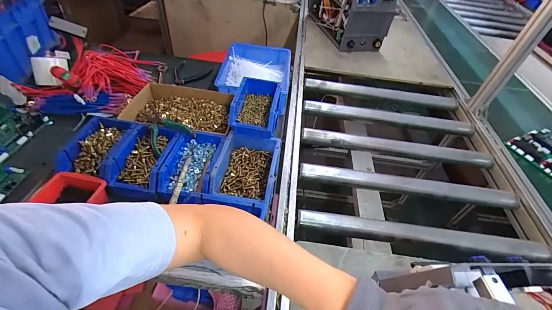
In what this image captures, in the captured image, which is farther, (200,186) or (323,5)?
(323,5)

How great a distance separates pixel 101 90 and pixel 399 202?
4.430ft

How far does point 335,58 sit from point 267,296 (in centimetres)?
101.1

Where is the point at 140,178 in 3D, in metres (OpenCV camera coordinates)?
(-0.277, 0.049, 0.560)

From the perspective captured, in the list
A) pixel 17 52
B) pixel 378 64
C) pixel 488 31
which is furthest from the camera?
pixel 488 31

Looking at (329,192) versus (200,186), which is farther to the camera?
(329,192)

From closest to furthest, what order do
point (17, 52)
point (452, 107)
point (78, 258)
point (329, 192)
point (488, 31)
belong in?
point (78, 258) < point (17, 52) < point (452, 107) < point (329, 192) < point (488, 31)

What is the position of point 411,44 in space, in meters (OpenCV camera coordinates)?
(0.617, -0.505, 1.251)

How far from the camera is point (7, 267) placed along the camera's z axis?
187 millimetres

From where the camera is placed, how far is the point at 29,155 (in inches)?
24.06

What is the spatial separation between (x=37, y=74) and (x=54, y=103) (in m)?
0.102

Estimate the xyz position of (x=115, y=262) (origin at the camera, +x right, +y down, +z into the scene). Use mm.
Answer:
(-142, 96, 242)

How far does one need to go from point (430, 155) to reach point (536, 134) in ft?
1.192

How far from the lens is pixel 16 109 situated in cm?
69.1

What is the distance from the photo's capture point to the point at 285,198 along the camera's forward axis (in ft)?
2.091

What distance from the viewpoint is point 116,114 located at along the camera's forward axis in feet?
2.337

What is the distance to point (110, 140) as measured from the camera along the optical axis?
0.599 m

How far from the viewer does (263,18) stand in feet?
5.168

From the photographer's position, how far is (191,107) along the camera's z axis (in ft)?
2.415

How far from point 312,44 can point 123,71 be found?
0.774 metres

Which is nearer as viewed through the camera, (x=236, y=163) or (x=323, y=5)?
(x=236, y=163)

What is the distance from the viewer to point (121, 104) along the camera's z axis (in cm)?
72.7

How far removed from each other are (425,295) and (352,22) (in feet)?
3.694
